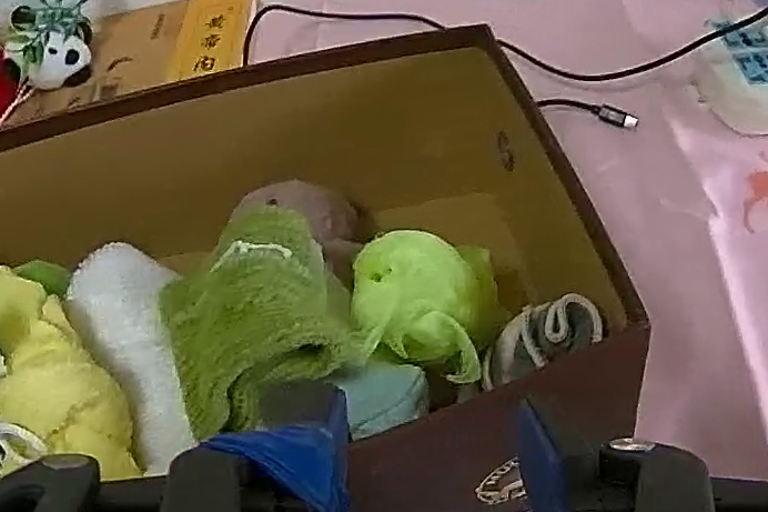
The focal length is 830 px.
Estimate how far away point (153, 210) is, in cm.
43.3
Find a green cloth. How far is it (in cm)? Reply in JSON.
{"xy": [259, 315], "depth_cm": 25.5}
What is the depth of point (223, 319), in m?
0.261
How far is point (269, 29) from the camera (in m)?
0.623
